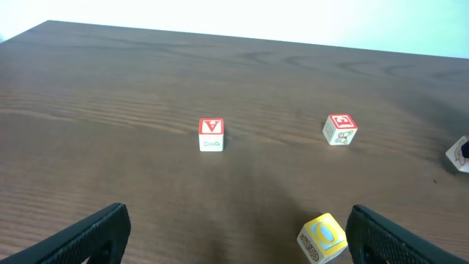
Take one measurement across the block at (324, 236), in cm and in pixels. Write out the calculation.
True span ≈ 4.0 cm
Endpoints: (303, 251), (340, 227)
Apparent span = √((340 - 303)² + (251 - 227)²) = 44 px
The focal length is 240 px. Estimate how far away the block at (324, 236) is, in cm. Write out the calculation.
Distance = focal length × true span / apparent span = 240 × 4.0 / 44 = 21.8 cm
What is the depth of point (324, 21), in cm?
55.3
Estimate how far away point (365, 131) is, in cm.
35.2
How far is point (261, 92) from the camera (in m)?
0.412
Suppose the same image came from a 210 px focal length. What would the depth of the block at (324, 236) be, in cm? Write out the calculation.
Distance = focal length × true span / apparent span = 210 × 4.0 / 44 = 19.1 cm
